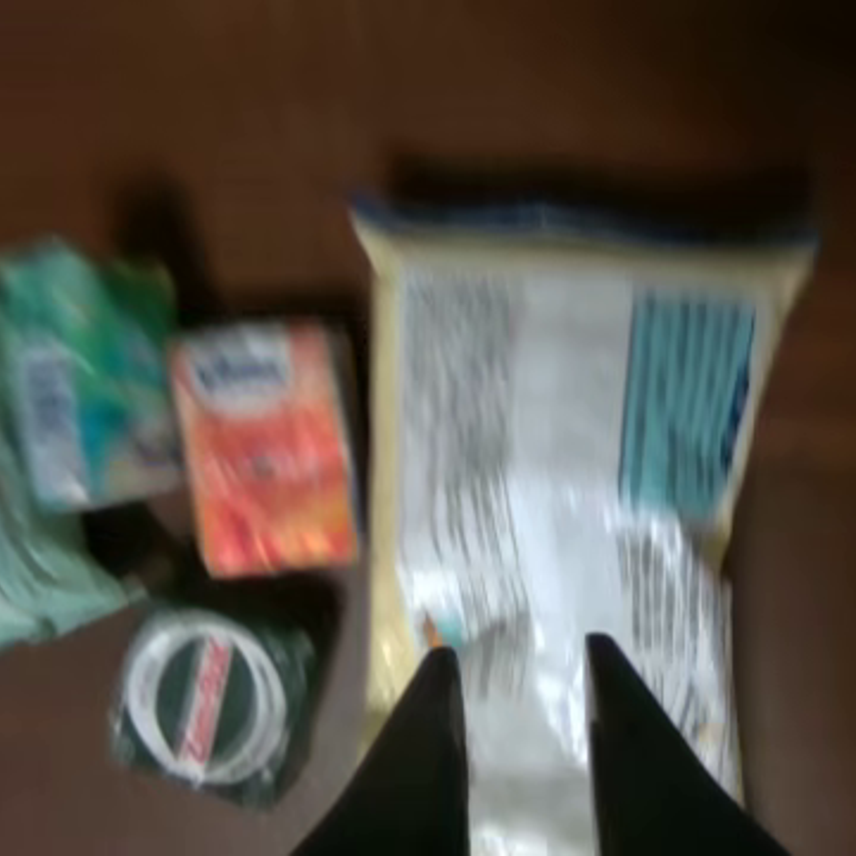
Input: If the green packet @ column 89, row 310 were knocked straight sideways toward the farther of the photo's left and right edges, which edge would it head for, right or left?
Output: right
Input: Wiping the photo from its right edge toward its left edge, which gets reached sooner, the orange packet @ column 257, row 379 or the green packet @ column 89, row 310?
Output: the orange packet
